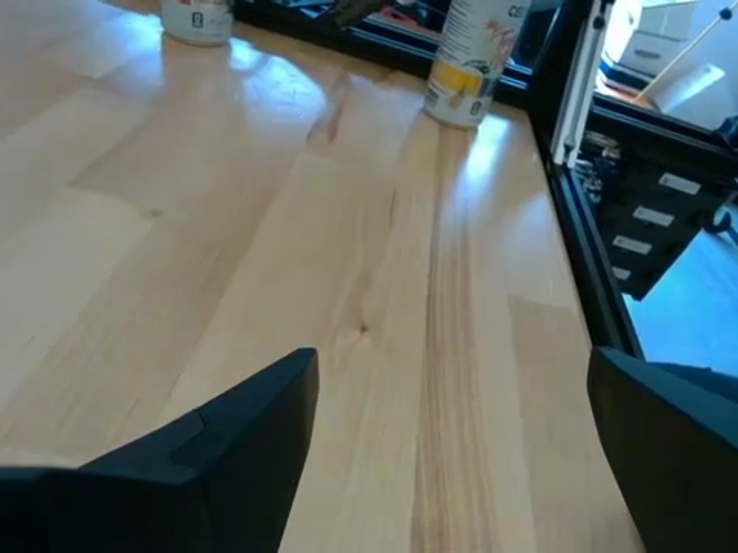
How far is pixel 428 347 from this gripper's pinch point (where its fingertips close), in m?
0.128

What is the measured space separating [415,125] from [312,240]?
0.190 m

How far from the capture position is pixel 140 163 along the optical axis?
28.7 cm

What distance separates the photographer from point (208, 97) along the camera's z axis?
362mm

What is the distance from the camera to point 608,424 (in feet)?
0.302

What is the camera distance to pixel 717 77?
263.1 cm

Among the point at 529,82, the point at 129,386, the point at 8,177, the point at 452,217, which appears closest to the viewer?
the point at 129,386

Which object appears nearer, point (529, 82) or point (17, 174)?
point (17, 174)

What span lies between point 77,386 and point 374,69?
40.1cm

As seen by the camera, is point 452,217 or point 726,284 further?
point 726,284

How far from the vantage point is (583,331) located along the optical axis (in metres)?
0.272

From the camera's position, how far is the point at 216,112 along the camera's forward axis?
0.349 metres

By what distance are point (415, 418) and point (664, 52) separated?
338.6cm

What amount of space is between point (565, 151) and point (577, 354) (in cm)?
23.6

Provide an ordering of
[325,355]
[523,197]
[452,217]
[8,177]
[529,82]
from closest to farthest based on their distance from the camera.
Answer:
[325,355] < [8,177] < [452,217] < [523,197] < [529,82]

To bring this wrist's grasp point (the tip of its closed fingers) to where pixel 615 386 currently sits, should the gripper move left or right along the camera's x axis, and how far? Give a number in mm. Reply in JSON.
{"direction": "right", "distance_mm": 29}

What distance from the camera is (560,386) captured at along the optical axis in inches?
9.30

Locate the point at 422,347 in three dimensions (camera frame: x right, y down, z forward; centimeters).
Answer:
(2.5, 3.4, 23.4)

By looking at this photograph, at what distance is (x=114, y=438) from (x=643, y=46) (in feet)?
11.362

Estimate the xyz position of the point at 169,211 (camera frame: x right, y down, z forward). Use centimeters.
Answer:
(-10.2, -3.4, 26.3)

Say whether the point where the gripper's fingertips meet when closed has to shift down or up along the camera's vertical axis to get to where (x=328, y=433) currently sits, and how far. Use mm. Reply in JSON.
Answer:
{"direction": "down", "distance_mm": 40}

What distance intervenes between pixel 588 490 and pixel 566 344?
82mm

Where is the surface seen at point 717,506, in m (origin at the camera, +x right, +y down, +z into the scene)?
(0.047, 0.031, 0.064)

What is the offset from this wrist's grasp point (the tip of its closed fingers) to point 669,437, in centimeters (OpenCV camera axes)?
(2.9, 0.5, -3.5)

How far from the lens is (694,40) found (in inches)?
105.33

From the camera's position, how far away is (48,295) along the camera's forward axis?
8.21 inches

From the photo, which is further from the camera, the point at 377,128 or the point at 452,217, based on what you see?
the point at 377,128
